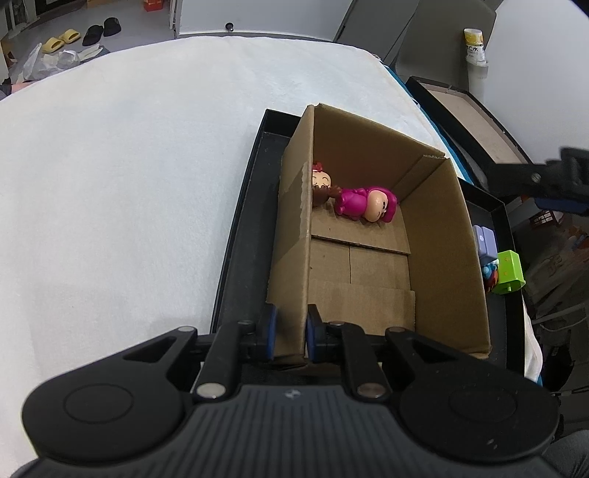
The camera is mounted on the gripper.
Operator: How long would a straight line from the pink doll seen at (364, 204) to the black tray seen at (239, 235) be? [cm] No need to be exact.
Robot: 11 cm.
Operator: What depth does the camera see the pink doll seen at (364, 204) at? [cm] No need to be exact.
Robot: 24 cm.
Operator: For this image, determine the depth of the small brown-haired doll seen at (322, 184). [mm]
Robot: 226 mm.
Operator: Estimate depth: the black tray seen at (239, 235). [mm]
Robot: 226 mm.
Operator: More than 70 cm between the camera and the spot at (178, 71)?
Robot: No.
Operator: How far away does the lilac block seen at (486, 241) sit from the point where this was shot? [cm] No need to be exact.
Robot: 27 cm.
